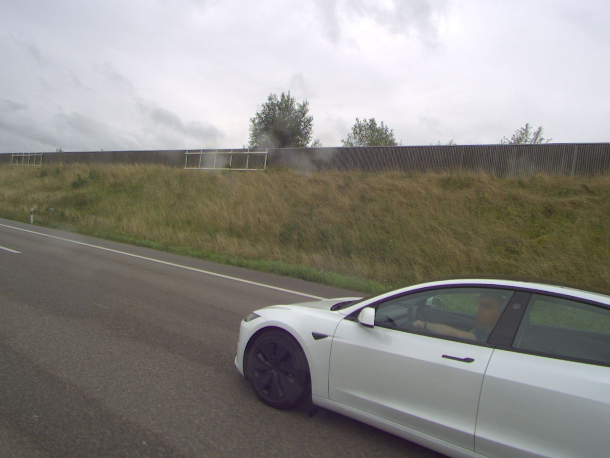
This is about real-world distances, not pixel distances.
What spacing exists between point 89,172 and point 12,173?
17.3 metres

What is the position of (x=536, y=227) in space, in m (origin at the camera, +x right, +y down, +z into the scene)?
(10.61, -0.06, 16.83)

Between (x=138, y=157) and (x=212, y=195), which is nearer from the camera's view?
(x=212, y=195)

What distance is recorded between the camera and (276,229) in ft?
71.3

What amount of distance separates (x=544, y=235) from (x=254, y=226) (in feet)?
49.8

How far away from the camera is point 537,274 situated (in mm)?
14130

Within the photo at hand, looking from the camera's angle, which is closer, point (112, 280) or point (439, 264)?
point (112, 280)

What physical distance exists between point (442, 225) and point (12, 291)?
16.6m

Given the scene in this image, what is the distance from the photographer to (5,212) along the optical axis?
32789mm

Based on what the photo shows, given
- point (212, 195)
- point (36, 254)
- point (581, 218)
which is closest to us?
point (36, 254)

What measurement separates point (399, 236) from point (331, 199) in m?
5.96

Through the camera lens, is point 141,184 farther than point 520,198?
Yes

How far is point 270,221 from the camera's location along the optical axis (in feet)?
75.0

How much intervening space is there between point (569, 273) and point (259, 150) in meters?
25.1

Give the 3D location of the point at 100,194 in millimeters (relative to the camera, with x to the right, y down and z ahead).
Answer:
(-19358, -3081, 36668)

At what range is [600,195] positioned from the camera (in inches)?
689

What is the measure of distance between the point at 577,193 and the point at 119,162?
147 ft

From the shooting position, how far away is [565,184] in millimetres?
19014

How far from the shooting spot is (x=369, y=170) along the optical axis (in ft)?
88.8

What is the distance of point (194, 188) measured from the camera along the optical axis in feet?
104

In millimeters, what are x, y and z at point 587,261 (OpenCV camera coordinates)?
(11144, 1218, 14340)

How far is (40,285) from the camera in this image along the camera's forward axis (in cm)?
733

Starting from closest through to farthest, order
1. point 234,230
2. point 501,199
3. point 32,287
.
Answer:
point 32,287 → point 501,199 → point 234,230
